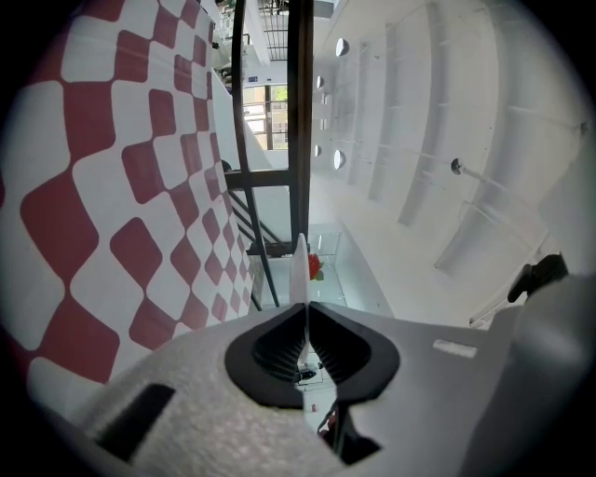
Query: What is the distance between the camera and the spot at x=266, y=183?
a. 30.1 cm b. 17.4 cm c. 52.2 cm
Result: c.
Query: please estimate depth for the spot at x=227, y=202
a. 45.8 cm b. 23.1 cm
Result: a.
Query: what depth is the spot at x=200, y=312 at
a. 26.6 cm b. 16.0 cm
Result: a.
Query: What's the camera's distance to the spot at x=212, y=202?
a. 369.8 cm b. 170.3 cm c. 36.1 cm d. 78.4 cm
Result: c.
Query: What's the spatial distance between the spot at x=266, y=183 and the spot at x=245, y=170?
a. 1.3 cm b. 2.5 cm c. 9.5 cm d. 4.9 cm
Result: c.
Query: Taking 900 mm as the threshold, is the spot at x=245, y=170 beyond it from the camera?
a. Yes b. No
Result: b.
